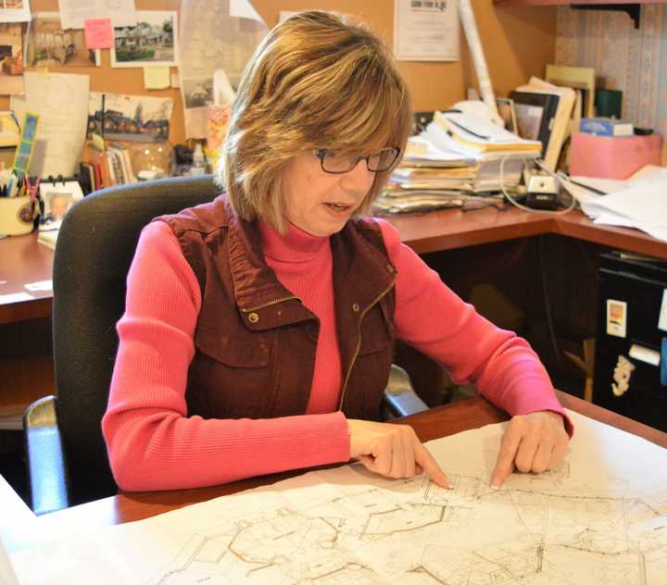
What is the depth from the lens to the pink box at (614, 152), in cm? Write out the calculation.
Edge pixels: (567, 156), (661, 156)
Physical size across the line of sight ≈ 25.2 cm
Size in pixels = 661 - 567 = 94 px
Focal length ≈ 900 px
Distance = focal length × physical size / size in pixels = 900 × 25.2 / 94 = 241.3 cm
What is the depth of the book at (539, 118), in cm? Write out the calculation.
Edge pixels: (547, 82), (547, 168)
Physical size across the line of sight ≈ 24.2 cm
Size in pixels = 168 - 82 = 86 px
Distance = focal length × physical size / size in pixels = 900 × 24.2 / 86 = 253.3 cm
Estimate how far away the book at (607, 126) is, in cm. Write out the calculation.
Edge pixels: (580, 125), (634, 129)
Physical size across the line of sight ≈ 14.6 cm
Size in pixels = √((634 - 580)² + (129 - 125)²) = 54 px
Distance = focal length × physical size / size in pixels = 900 × 14.6 / 54 = 243.3 cm
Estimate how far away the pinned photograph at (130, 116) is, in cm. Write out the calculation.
Edge pixels: (88, 114), (171, 120)
Physical size across the line of sight ≈ 20.0 cm
Size in pixels = √((171 - 88)² + (120 - 114)²) = 83 px
Distance = focal length × physical size / size in pixels = 900 × 20.0 / 83 = 216.9 cm
